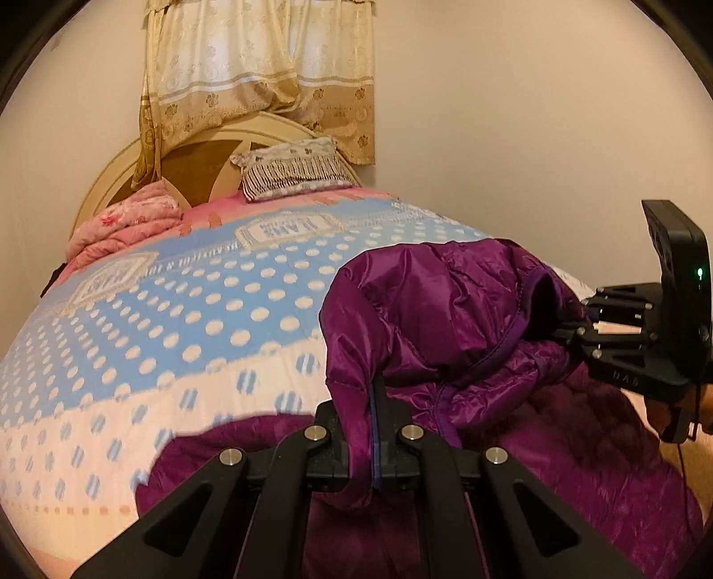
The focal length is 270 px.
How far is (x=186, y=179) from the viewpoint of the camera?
1.123 m

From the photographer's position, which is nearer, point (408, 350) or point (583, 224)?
point (408, 350)

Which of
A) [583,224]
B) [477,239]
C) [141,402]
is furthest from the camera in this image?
[583,224]

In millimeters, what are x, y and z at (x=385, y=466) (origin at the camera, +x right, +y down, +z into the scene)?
(7, 44, 66)

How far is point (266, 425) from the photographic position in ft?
0.703

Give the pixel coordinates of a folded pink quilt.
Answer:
[128, 222]

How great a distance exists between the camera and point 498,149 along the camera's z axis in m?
1.154

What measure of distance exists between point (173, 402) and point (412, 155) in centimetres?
186.0

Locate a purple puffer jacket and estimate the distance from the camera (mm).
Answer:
(445, 302), 132 mm

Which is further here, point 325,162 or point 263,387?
point 325,162

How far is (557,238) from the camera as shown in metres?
1.098

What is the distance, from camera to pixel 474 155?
128.8cm

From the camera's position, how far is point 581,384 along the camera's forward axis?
8.52 inches

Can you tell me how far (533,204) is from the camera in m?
1.141

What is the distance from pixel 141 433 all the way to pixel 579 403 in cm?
46.5

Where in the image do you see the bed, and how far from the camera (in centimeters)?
(187, 320), 37.6 centimeters

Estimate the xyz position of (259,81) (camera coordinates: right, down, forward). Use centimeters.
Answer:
(-51.9, -116.1, 98.5)

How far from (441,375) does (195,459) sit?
0.206 metres

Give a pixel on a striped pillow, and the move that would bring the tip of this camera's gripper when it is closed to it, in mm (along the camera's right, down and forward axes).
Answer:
(293, 171), offset (-322, -691, 1064)

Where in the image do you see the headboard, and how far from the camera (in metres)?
(200, 165), 1.126 metres

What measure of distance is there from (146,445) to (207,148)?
4.745 feet

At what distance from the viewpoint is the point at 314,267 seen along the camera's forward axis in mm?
527
